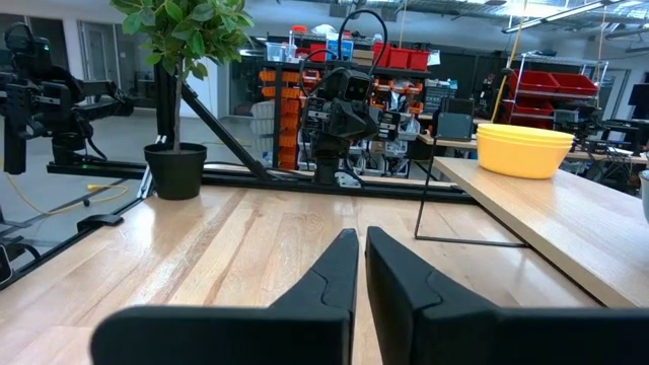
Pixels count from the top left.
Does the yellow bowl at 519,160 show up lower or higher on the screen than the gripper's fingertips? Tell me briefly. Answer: The yellow bowl at 519,160 is higher in the image.
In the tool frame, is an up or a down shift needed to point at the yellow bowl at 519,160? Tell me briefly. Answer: It's down in the gripper's frame.
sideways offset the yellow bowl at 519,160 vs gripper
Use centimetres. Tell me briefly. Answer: From here, 24.5 cm right.
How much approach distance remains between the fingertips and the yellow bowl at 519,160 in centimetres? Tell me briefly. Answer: Roughly 31.4 cm.
